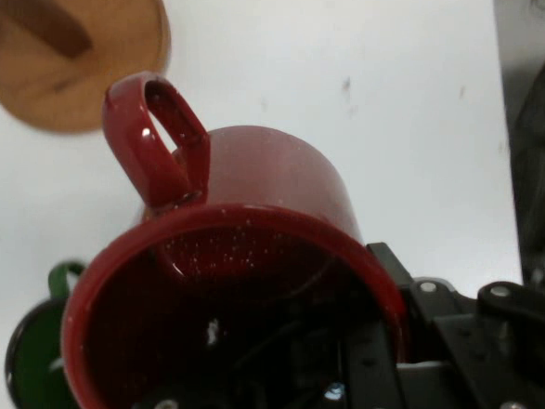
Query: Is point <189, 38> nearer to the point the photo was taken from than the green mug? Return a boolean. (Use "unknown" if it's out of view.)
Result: False
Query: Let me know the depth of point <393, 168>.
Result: Roughly 40.1 centimetres.
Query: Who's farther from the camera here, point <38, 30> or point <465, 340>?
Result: Point <38, 30>.
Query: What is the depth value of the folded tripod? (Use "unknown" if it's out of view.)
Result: unknown
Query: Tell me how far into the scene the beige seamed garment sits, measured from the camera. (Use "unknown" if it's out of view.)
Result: unknown
